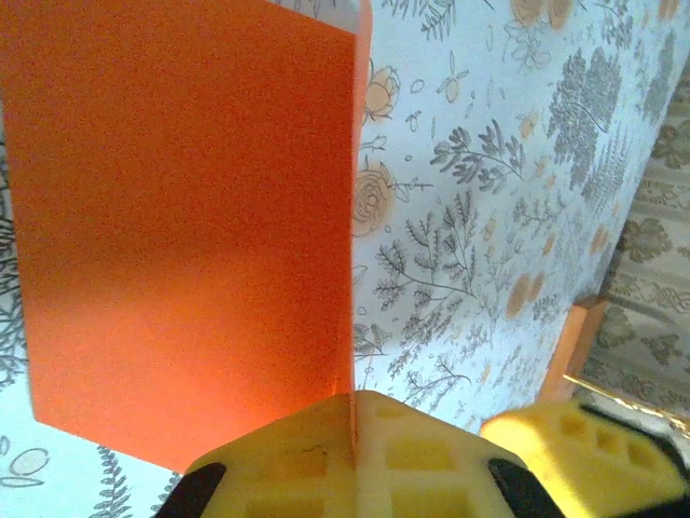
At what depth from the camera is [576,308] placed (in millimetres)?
488

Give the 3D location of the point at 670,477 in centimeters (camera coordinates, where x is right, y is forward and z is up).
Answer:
(11.1, 14.3, -7.5)

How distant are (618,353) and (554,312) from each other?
11.11 inches

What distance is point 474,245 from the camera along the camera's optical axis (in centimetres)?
24.5

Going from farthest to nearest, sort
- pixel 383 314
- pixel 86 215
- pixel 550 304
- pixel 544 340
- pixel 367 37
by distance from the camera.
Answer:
pixel 544 340
pixel 550 304
pixel 383 314
pixel 367 37
pixel 86 215

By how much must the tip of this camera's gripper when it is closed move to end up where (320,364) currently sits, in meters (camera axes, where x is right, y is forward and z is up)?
(-0.012, 0.061, -0.004)

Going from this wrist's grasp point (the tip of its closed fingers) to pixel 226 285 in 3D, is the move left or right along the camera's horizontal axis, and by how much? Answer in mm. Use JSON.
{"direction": "left", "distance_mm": 36}

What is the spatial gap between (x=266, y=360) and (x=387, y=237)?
7.3 cm

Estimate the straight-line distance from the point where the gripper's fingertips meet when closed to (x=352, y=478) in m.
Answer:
0.035

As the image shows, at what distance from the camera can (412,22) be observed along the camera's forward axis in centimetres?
14.8

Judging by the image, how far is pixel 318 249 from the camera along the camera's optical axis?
0.140m

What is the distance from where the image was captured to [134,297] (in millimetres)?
102

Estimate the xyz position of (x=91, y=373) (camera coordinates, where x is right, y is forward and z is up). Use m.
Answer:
(-0.063, 0.102, -0.028)

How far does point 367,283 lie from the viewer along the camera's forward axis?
178mm

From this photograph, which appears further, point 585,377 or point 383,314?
point 585,377

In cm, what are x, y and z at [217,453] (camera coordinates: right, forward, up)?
(-2.1, 6.7, -3.1)

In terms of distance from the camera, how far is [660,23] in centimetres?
38.4

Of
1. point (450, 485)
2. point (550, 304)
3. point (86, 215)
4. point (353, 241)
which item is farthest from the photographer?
point (550, 304)

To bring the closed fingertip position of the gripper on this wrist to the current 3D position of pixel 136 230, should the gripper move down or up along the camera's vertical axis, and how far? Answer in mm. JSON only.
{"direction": "up", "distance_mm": 41}

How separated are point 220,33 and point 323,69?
1.34 inches

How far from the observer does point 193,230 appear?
10.7 centimetres

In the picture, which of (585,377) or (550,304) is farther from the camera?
(585,377)

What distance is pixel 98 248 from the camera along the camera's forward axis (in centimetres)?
9.4

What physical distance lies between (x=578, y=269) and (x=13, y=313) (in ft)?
1.614

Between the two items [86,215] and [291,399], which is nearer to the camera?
[86,215]

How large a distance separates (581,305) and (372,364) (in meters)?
0.395

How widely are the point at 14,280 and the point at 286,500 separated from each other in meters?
0.073
